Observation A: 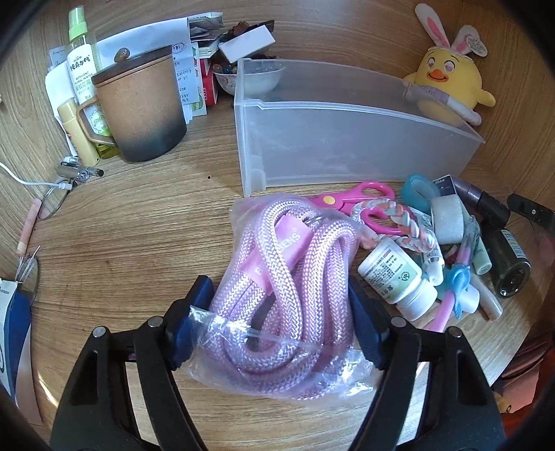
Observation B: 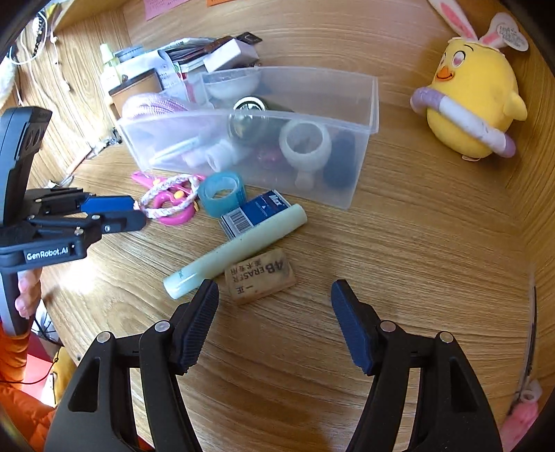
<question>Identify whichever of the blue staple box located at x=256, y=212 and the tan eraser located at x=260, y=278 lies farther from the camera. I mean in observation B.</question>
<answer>the blue staple box</answer>
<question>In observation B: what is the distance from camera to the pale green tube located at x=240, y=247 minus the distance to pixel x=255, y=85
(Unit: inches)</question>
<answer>roughly -4.5 inches</answer>
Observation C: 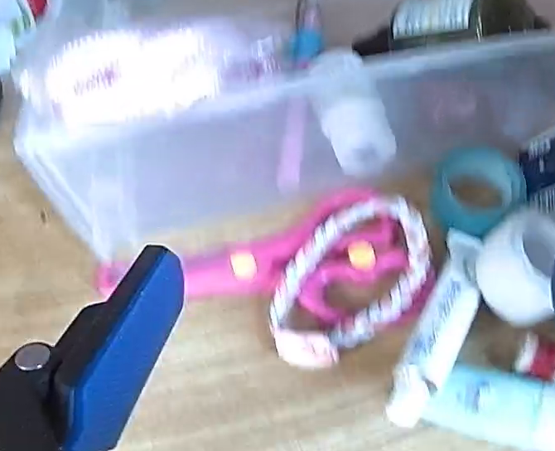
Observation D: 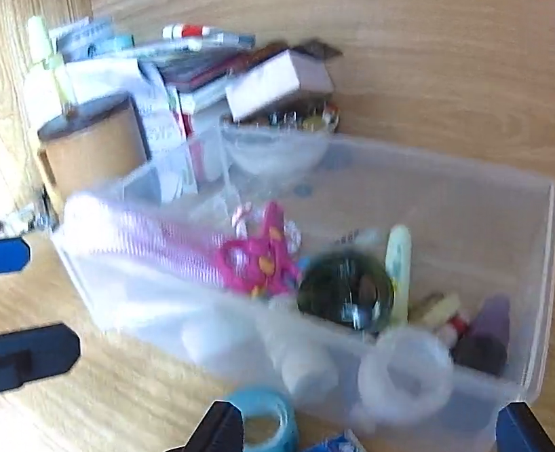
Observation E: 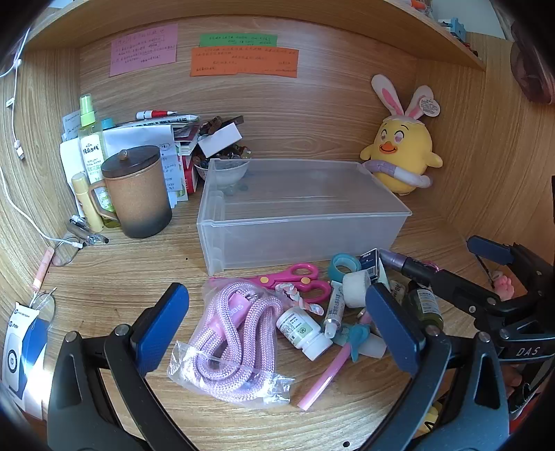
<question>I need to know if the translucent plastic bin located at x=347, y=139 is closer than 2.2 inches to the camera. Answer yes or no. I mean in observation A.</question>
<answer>no</answer>
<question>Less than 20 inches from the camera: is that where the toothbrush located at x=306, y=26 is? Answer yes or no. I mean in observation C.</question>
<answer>yes</answer>
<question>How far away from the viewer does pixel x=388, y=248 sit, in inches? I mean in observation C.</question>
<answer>roughly 7.7 inches</answer>
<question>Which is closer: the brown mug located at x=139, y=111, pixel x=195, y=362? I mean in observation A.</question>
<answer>pixel x=195, y=362</answer>
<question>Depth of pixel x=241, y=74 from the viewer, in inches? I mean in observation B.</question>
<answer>roughly 9.3 inches</answer>
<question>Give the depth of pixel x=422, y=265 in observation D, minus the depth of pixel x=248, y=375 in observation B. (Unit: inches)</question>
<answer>6.7 inches</answer>
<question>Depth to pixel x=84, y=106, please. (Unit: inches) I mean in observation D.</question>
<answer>roughly 13.5 inches</answer>
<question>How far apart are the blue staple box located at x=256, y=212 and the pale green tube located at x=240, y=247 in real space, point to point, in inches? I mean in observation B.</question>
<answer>roughly 1.5 inches</answer>
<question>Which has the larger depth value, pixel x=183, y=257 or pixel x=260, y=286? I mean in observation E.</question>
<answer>pixel x=183, y=257</answer>
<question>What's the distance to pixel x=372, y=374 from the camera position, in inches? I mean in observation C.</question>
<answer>roughly 7.0 inches</answer>
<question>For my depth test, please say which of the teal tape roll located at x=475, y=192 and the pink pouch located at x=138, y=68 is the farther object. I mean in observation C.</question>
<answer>the teal tape roll</answer>
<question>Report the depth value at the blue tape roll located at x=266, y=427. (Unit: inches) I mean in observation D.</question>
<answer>roughly 7.3 inches</answer>
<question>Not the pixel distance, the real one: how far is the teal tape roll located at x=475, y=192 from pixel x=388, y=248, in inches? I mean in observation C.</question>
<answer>roughly 1.9 inches</answer>
